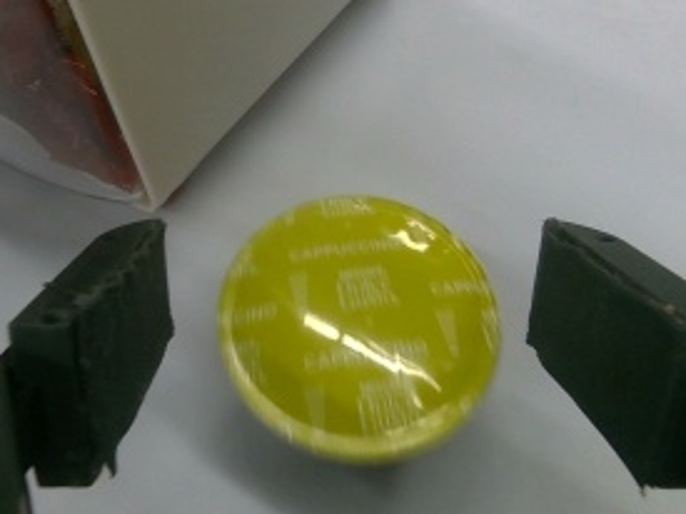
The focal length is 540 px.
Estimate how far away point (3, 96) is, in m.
0.120
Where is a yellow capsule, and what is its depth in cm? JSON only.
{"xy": [360, 328], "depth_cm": 10.1}
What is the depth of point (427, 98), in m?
0.183
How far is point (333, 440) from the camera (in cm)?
9.2
